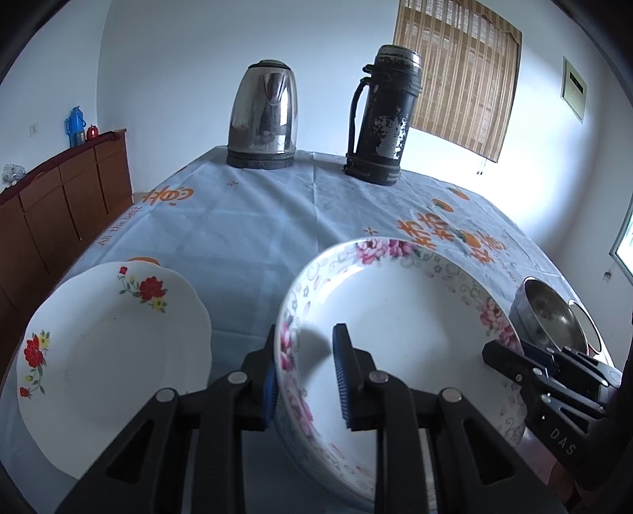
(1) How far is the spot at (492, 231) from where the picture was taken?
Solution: Around 17.5 inches.
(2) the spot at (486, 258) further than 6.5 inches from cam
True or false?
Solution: true
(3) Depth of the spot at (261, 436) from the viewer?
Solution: 4.6 inches or so.
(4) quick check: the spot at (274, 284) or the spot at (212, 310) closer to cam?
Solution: That would be the spot at (212, 310).
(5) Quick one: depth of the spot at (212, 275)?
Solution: It's about 8.4 inches away.
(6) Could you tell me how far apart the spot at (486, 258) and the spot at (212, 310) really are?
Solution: Straight line: 16.0 inches.
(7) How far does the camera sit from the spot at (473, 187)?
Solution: The camera is 66.8 inches from the spot at (473, 187).
